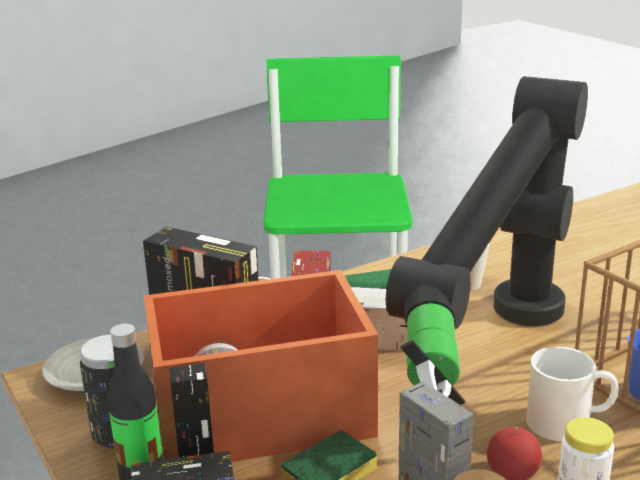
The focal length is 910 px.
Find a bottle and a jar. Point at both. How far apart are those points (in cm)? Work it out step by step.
Bottle: at (131, 405), depth ≈ 115.4 cm
Jar: at (586, 450), depth ≈ 112.3 cm
Offset in the image plane ≈ 56.7 cm
Depth offset = 115.4 - 112.3 = 3.1 cm
Total distance = √(offset in the image plane² + depth offset²) = √(56.7² + 3.1²) = 56.8 cm
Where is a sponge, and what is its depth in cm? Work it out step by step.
Location: (331, 460)
Edge pixels: (298, 455), (375, 455)
Apparent span = 375 - 298 = 77 px
True span ≈ 10.3 cm
Distance = focal length × true span / apparent span = 910 × 10.3 / 77 = 121.7 cm
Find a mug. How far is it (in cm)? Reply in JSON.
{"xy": [560, 394], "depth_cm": 125.6}
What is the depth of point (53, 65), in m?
4.383
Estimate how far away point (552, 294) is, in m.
1.603
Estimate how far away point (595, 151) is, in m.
4.506
